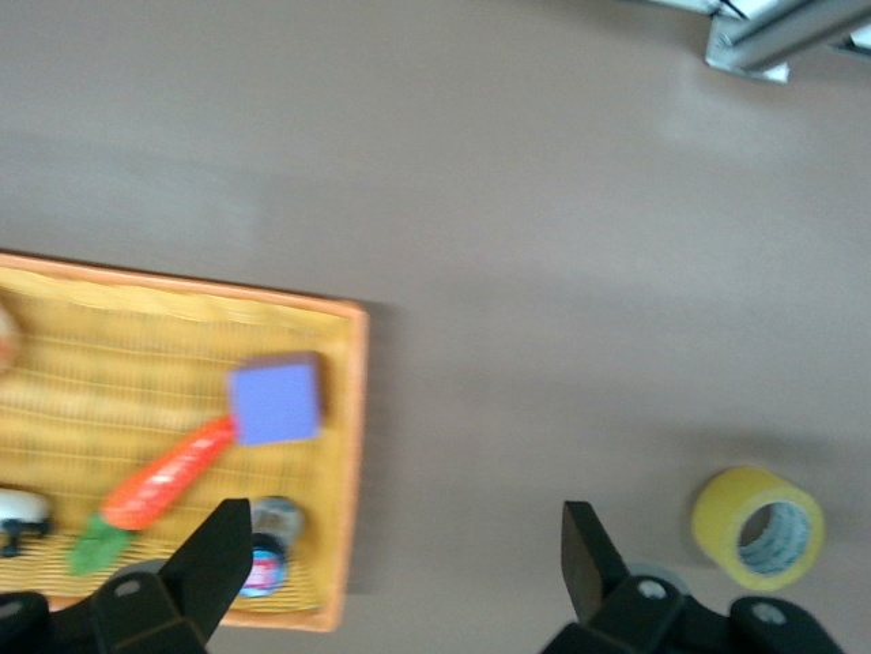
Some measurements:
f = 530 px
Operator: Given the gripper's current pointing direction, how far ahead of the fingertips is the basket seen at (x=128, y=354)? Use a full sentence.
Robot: The fingertips would come level with the basket seen at (x=128, y=354) after a forward move of 29.3 centimetres.
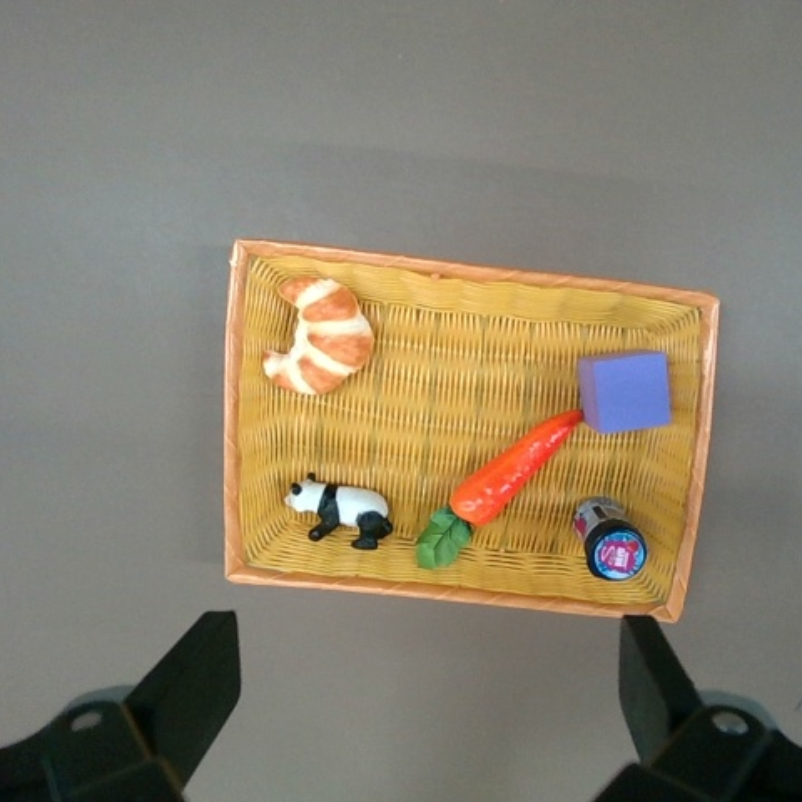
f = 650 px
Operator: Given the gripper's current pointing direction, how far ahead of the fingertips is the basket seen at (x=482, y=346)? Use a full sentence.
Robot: The fingertips would come level with the basket seen at (x=482, y=346) after a forward move of 42.7 centimetres.
